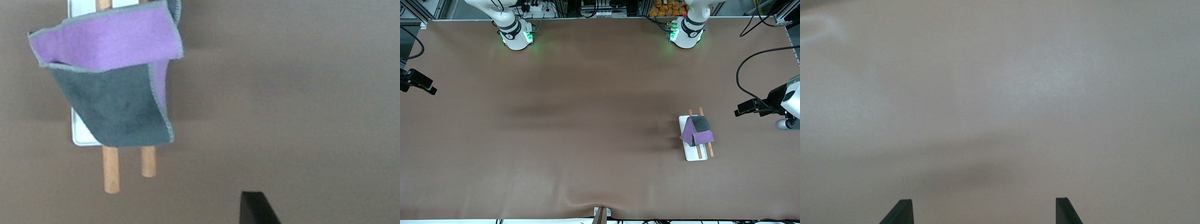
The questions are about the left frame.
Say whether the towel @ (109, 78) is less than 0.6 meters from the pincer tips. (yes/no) yes
